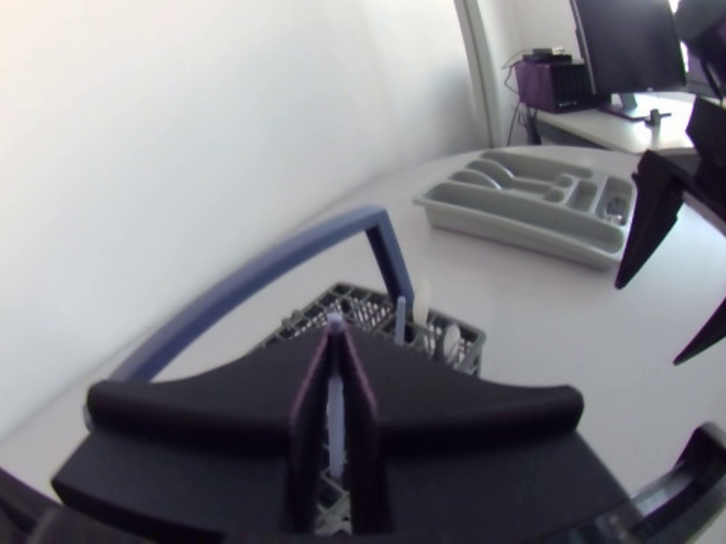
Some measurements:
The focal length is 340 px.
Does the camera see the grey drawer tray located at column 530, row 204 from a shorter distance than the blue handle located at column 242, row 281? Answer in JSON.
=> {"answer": false}
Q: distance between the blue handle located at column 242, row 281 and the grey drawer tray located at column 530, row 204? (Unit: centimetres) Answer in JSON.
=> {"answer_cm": 48.3}
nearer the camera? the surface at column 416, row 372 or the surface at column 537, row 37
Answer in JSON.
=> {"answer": "surface at column 416, row 372"}
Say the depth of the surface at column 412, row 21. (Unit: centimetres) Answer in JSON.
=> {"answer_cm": 86.2}
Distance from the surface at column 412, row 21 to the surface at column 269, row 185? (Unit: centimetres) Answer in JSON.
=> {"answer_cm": 72.9}
